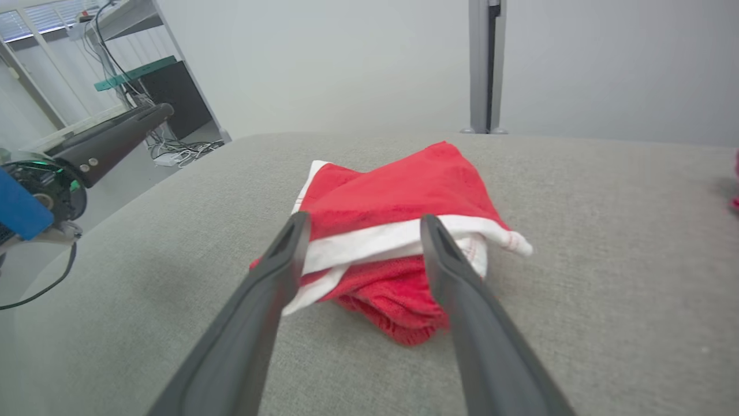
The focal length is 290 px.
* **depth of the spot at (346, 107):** 32.2 inches.
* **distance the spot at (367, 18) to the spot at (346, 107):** 9.3 inches.
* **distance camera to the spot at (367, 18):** 25.2 inches.
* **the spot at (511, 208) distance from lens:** 9.8 inches.
